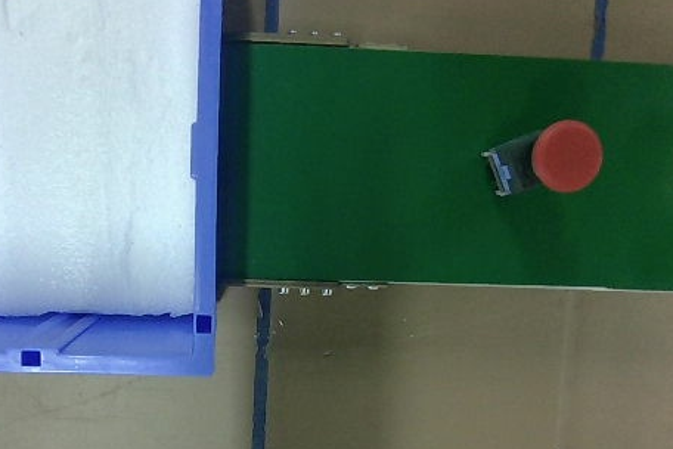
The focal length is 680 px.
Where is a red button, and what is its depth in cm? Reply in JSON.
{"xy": [567, 152], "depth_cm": 39.0}
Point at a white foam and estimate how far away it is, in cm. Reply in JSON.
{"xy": [74, 30], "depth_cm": 46.2}
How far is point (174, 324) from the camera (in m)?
0.47
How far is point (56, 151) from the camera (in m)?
0.47
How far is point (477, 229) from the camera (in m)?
0.44
